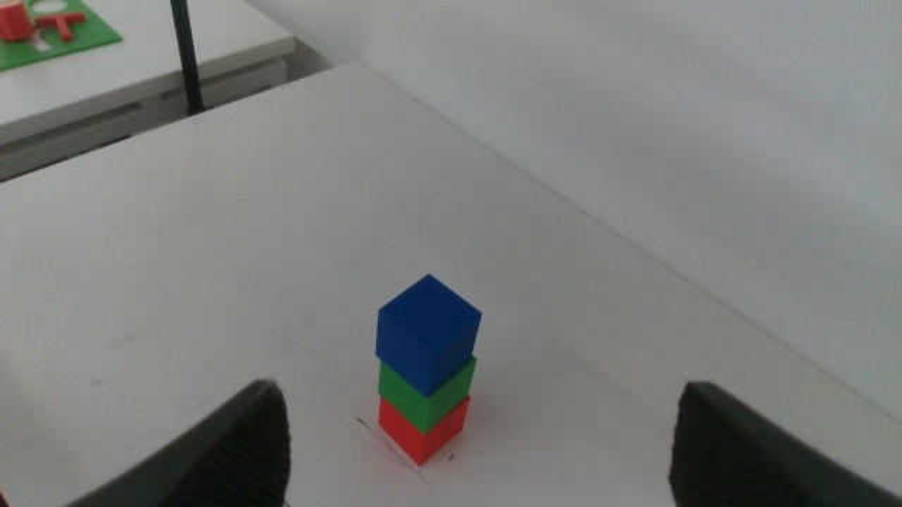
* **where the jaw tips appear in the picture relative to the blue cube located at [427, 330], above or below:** below
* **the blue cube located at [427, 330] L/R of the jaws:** left
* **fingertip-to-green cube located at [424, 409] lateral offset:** left: 24 mm
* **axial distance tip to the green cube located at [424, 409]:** 278 mm
